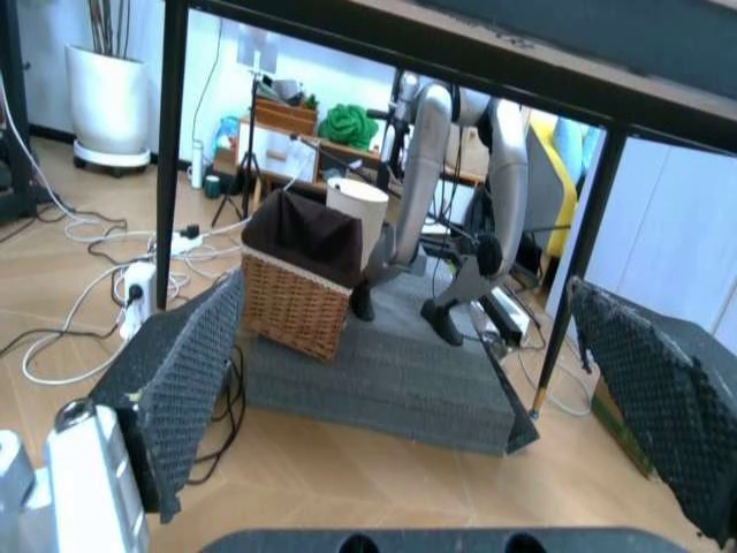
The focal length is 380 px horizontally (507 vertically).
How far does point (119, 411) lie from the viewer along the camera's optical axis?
66 mm

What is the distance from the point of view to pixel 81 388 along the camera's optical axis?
3.031 ft

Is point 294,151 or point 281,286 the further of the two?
point 294,151

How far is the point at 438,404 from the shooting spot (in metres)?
1.031

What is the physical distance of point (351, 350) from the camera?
1.114 m

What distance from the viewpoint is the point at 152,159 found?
2.449m

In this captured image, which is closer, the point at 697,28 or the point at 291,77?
the point at 697,28

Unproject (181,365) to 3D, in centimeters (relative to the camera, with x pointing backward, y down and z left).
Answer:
(-8.0, 1.4, 4.0)

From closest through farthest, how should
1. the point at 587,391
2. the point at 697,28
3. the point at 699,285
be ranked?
the point at 697,28 → the point at 699,285 → the point at 587,391

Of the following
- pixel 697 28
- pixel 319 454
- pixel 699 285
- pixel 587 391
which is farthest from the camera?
pixel 587 391

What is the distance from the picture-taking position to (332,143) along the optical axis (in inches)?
88.89

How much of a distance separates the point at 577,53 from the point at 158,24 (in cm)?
270.2

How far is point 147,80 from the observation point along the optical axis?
85.91 inches

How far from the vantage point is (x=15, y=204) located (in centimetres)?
145.2

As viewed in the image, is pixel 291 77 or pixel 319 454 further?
pixel 291 77

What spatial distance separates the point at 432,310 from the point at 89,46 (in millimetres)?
2457

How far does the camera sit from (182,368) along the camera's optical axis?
0.265 feet

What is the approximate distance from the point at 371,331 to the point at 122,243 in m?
1.112

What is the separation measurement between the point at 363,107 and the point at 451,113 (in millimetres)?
1511

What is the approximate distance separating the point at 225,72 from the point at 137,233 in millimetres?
1117

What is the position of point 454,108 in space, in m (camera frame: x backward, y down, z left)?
(-1.057, -0.367, -0.250)

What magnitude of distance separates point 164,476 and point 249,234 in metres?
0.933

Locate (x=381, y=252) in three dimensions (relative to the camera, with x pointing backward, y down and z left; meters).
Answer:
(-1.131, -0.063, -0.046)
